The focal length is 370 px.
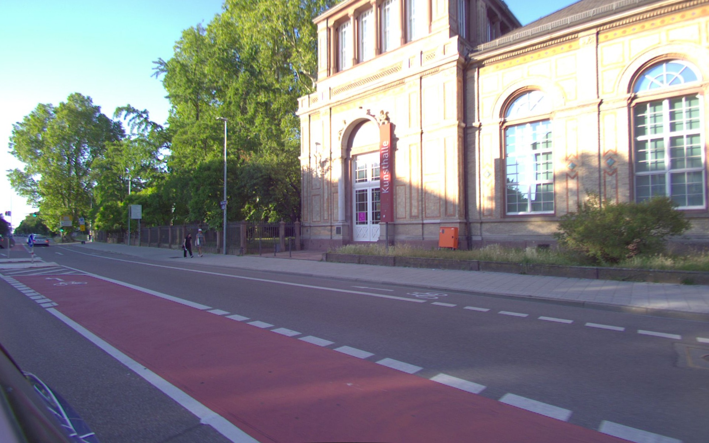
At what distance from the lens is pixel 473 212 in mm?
18286

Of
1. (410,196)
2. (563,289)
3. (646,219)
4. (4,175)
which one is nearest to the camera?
(563,289)

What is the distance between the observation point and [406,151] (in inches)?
794

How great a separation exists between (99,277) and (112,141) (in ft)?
252

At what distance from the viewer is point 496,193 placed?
1770 centimetres

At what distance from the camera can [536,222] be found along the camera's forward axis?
16.5 metres

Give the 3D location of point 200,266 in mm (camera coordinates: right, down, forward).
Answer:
(-7483, 2255, 18598)

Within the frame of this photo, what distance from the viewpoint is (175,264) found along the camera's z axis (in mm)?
20361

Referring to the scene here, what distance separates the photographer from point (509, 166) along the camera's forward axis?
57.6 feet

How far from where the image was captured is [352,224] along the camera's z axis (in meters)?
23.1

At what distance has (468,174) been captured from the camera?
60.7 ft

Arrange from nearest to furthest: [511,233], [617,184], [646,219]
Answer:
[646,219] < [617,184] < [511,233]

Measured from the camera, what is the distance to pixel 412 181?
19.8 metres

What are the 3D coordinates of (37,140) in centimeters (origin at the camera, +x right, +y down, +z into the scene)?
(-6114, -1516, 7227)

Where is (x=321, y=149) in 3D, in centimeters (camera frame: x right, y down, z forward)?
(-189, -461, 2483)

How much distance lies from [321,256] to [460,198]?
26.0 ft

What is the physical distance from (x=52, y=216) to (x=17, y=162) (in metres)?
11.5

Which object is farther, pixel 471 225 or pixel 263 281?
pixel 471 225

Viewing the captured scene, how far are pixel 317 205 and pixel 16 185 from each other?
75730 millimetres

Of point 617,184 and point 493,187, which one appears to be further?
point 493,187

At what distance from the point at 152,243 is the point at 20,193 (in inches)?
2045

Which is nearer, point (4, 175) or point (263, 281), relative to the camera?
point (263, 281)

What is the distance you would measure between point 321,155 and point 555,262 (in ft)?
54.7
